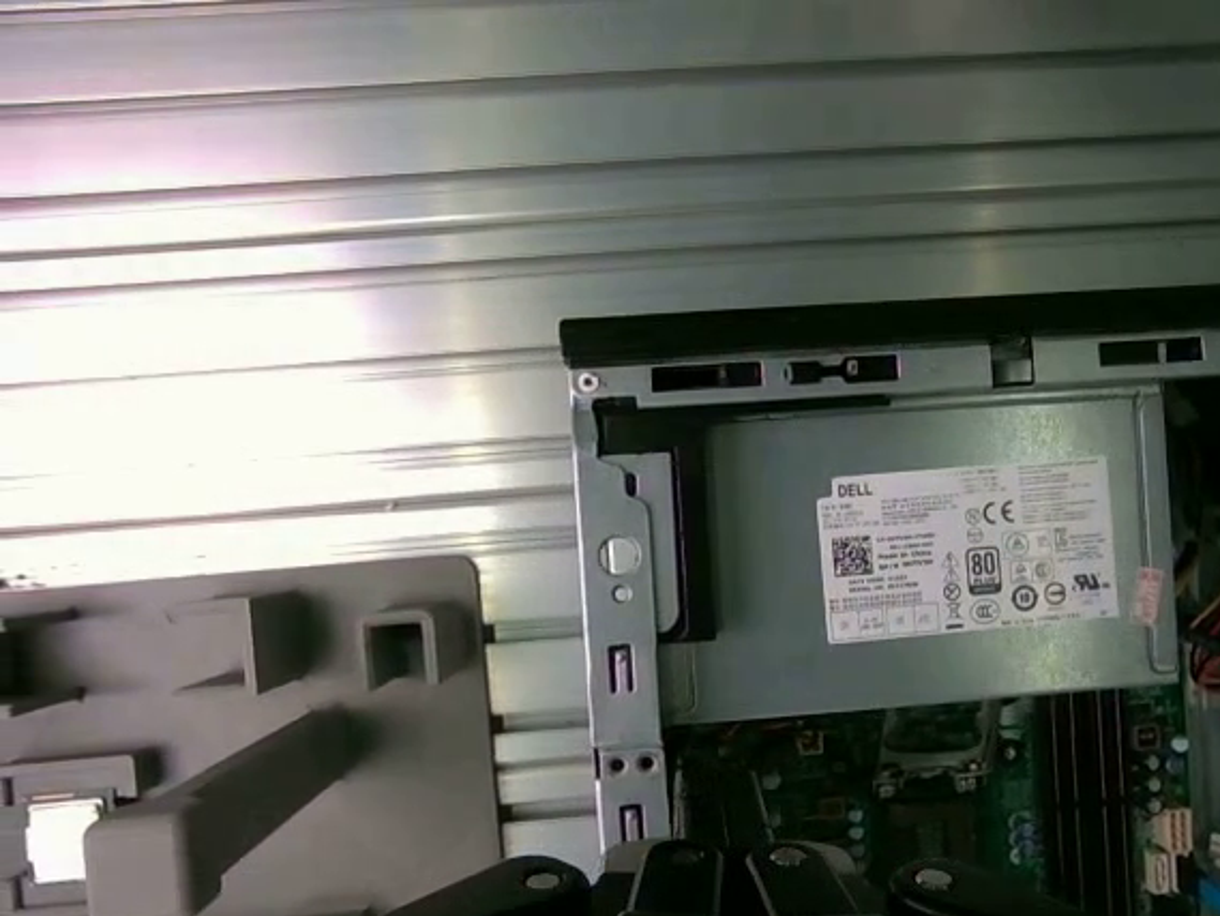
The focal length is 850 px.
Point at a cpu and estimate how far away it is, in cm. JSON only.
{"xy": [61, 837], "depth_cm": 34.6}
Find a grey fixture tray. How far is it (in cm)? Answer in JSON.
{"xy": [432, 775], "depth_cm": 36.6}
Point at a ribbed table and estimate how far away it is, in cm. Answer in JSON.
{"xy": [644, 174], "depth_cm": 37.0}
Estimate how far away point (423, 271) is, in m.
0.37
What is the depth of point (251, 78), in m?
0.36
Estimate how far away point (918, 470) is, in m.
0.22
